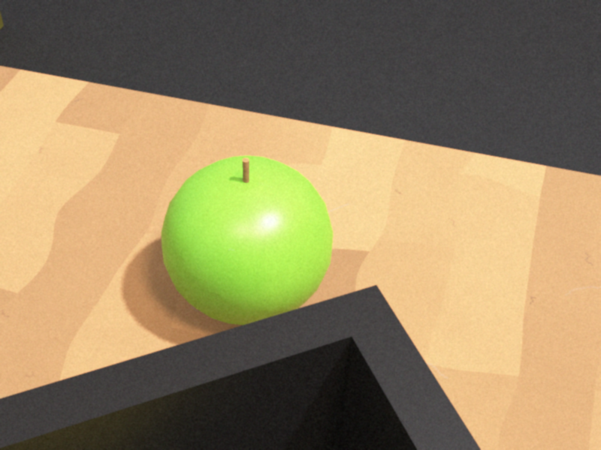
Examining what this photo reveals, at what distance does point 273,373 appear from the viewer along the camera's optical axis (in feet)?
0.71

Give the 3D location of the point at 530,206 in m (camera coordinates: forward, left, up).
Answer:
(0.429, -0.105, 0.008)

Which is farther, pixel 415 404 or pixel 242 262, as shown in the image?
pixel 242 262

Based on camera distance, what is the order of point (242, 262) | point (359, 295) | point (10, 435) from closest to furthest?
point (10, 435) < point (359, 295) < point (242, 262)

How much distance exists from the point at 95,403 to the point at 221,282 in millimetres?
137

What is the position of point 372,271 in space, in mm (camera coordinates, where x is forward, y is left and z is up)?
(398, -31, -20)

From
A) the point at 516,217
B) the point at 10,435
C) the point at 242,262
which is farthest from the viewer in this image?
the point at 516,217

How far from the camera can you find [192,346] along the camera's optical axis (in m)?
0.21

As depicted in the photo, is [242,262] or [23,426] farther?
[242,262]

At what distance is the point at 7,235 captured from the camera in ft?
1.34

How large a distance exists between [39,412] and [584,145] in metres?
1.35

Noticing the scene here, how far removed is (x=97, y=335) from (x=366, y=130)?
3.678 feet

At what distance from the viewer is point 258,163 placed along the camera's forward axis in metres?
0.35

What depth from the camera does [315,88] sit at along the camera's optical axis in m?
1.53

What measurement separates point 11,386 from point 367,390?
0.603 feet

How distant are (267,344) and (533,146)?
1.29 meters

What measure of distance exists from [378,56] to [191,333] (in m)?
1.29

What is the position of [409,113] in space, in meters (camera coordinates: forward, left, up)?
(1.493, -0.173, 0.178)

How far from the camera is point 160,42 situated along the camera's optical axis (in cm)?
162.1

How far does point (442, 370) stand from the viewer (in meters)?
0.36

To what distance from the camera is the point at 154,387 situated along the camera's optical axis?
20.6 centimetres

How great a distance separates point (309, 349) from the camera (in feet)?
0.70
